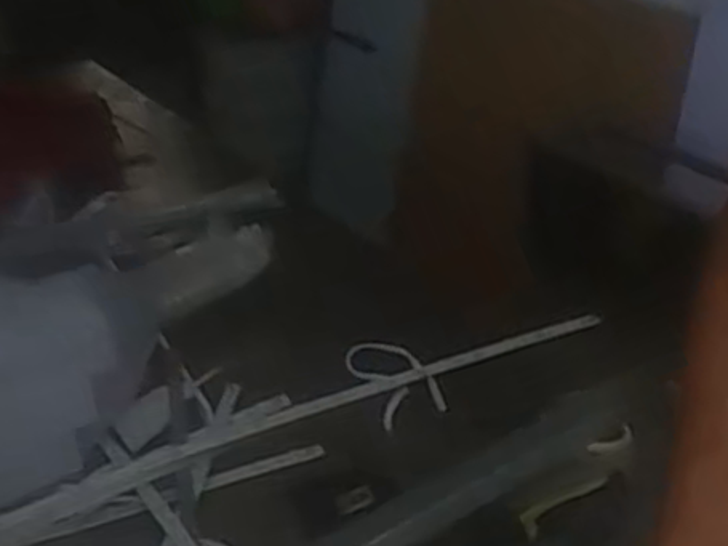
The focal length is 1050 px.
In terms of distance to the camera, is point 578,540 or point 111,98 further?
point 111,98

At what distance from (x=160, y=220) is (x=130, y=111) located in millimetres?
412

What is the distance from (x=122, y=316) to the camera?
3.298 ft

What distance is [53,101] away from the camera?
1.448m

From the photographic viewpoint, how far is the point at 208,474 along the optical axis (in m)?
0.867

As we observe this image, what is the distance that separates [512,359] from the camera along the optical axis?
0.998 metres

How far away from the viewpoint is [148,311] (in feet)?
3.321

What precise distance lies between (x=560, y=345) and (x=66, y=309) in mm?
465

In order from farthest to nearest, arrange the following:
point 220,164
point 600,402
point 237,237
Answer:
point 220,164
point 237,237
point 600,402

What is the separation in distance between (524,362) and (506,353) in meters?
0.024

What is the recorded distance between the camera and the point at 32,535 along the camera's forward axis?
0.827 m

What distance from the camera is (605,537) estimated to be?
775 millimetres

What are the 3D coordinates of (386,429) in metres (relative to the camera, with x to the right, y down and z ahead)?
(0.020, 0.137, 0.920)

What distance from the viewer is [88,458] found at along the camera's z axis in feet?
3.000

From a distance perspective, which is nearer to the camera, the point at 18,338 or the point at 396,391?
the point at 18,338

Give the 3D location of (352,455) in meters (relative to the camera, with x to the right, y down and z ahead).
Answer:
(-0.010, 0.155, 0.893)

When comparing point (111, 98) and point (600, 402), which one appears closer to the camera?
point (600, 402)

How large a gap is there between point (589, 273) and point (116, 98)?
72.1 cm

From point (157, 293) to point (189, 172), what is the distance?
16.16 inches

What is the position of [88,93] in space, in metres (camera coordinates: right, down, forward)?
(-0.381, -0.248, 1.447)

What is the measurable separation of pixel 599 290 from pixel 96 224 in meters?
0.705

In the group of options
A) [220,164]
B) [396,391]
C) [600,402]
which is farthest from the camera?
[220,164]

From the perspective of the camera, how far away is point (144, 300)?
101.5cm
